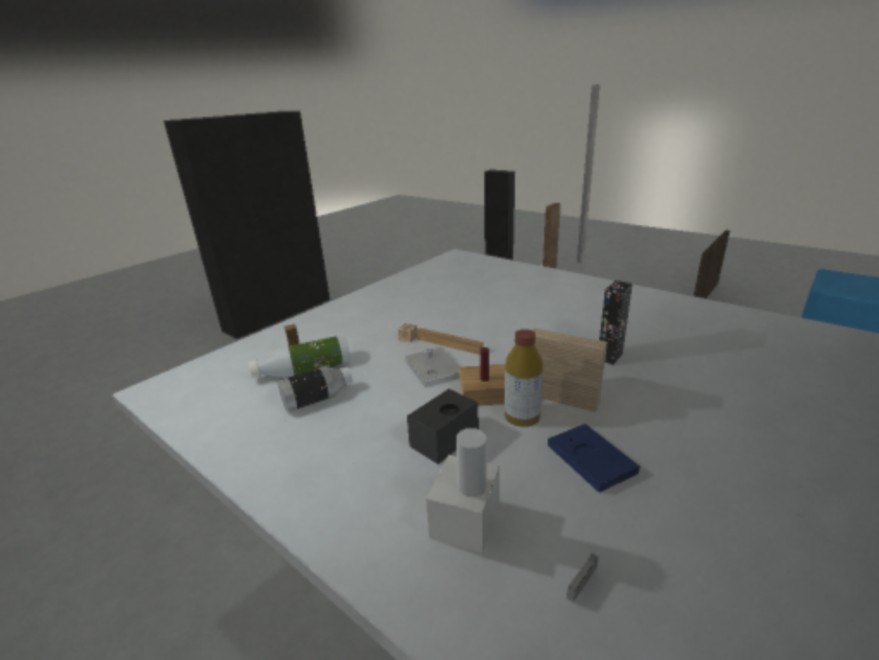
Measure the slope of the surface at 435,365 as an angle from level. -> 2°
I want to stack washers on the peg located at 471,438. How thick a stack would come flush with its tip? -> 69 mm
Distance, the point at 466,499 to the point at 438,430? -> 132 mm
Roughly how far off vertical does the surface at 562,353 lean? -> 0°
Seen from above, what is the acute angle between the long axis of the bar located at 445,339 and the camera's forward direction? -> 58°
